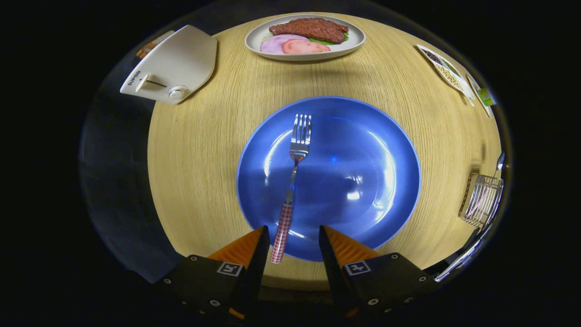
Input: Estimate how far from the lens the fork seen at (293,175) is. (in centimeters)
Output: 16.8
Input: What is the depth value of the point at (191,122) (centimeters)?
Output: 20.9
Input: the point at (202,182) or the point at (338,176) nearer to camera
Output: point at (338,176)
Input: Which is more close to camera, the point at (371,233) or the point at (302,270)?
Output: point at (371,233)
